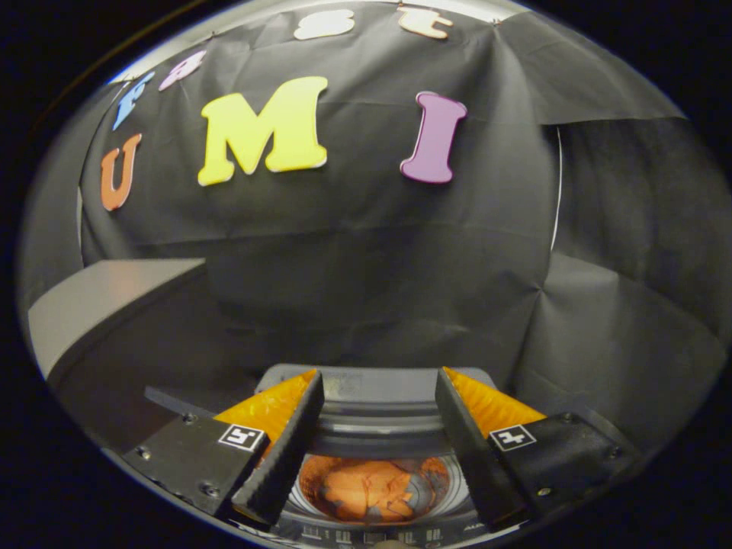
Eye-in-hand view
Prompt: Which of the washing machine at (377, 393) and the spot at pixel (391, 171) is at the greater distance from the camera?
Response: The spot at pixel (391, 171).

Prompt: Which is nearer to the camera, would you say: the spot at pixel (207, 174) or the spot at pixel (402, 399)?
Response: The spot at pixel (402, 399).

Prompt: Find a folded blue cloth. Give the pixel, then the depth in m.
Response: I can't tell, because I don't see any folded blue cloth.

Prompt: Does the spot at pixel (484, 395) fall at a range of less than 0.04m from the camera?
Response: No.

